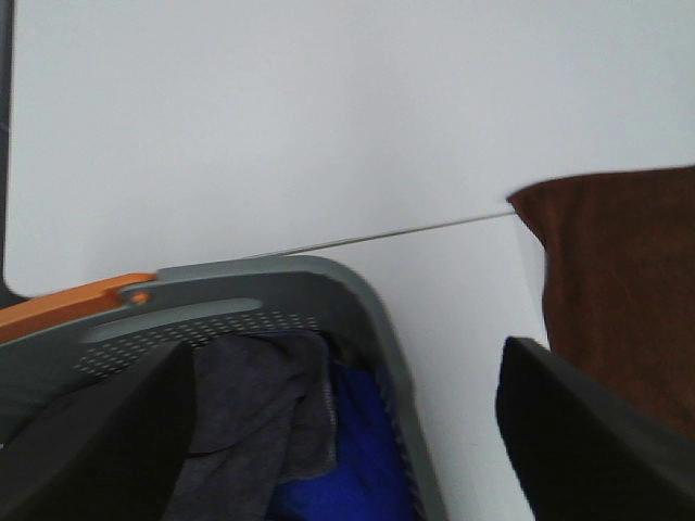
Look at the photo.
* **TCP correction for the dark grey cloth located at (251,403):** left: 0.06m, down: 0.17m
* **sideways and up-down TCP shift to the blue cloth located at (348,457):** right: 0.00m, down: 0.21m
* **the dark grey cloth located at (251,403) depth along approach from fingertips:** 0.21m
